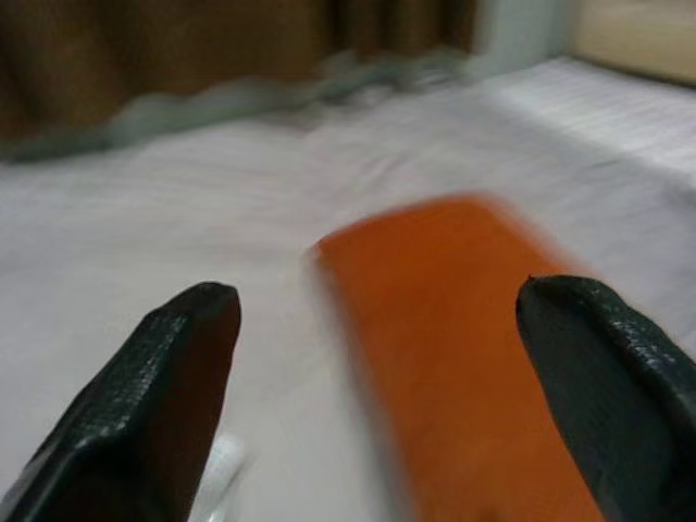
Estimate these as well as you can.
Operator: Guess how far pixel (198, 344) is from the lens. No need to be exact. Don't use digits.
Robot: Eight centimetres.
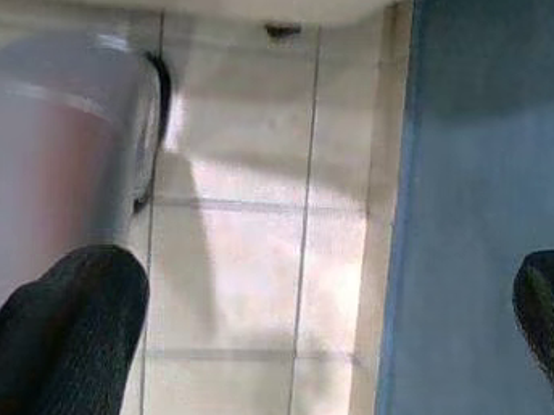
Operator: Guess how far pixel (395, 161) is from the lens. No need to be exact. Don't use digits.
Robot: Seventy centimetres.
